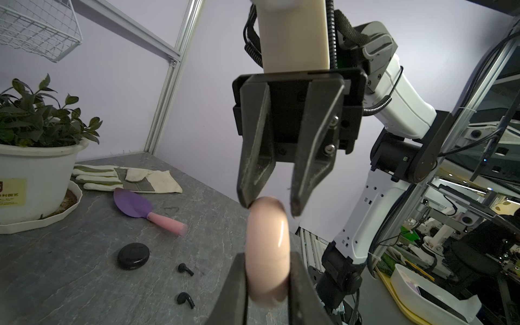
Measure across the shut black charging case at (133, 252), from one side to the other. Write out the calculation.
True span ≈ 4.5 cm
Opposite edges: (133, 243), (133, 269)
Apparent span = 269 - 243 = 26 px
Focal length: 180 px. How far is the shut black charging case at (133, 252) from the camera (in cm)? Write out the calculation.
Distance from the camera = focal length · true span / apparent span = 180 · 4.5 / 26 = 31.2 cm
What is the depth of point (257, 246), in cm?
7.5
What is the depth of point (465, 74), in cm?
62.7
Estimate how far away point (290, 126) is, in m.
0.148
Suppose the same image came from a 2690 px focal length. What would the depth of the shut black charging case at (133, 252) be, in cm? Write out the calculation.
Distance from the camera = focal length · true span / apparent span = 2690 · 4.5 / 26 = 465.6 cm
